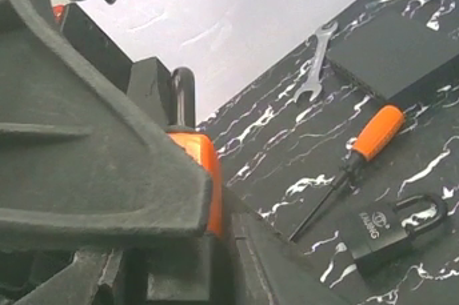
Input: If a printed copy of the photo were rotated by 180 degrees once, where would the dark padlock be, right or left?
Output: left
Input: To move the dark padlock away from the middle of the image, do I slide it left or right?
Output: right
